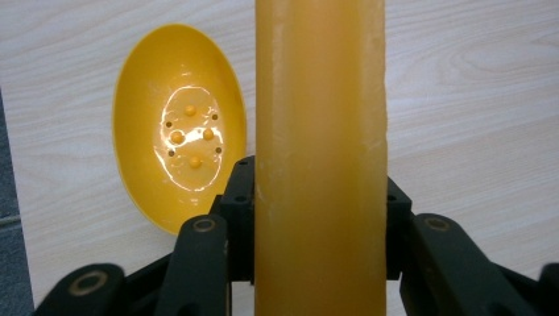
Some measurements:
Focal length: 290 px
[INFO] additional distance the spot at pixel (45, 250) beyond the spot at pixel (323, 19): 0.143 m
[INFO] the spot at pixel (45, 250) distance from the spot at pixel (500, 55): 0.406 m
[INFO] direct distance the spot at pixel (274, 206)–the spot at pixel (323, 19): 0.044 m
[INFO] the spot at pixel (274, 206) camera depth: 0.068 m
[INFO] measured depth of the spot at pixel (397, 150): 0.235 m
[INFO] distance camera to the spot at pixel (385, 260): 0.072 m
